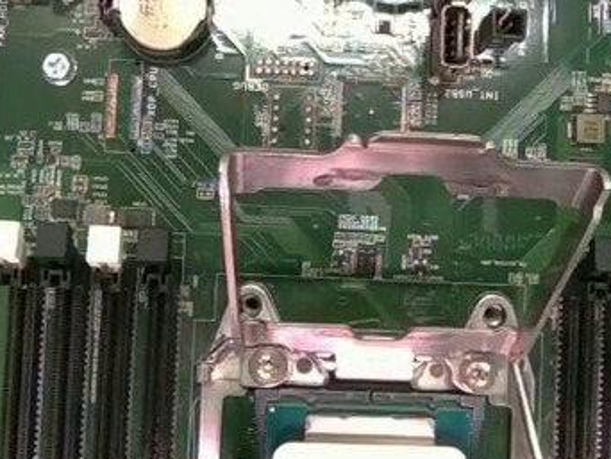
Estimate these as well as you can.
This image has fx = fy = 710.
Input: Please tell me the depth of the surface at (x=183, y=450) as seen from the camera.
Output: 16 centimeters from the camera.
Input: Please tell me the depth of the surface at (x=318, y=283) as seen from the camera.
Output: 16 centimeters from the camera.
Input: Please tell me the depth of the surface at (x=311, y=224) as seen from the camera.
Output: 16 centimeters from the camera.
Input: Please tell me the depth of the surface at (x=279, y=11) as seen from the camera.
Output: 16 centimeters from the camera.
Input: Please tell me the depth of the surface at (x=359, y=242) as seen from the camera.
Output: 16 centimeters from the camera.
Input: Please tell me the depth of the surface at (x=427, y=258) as seen from the camera.
Output: 16 centimeters from the camera.
Input: If I drew a straight line from the surface at (x=359, y=242) to the surface at (x=183, y=450), how long would it be?
Output: Roughly 6 centimeters in a straight line.
Input: How far does the surface at (x=279, y=11) sit from the surface at (x=318, y=283)?
Output: It's about 6 centimeters.
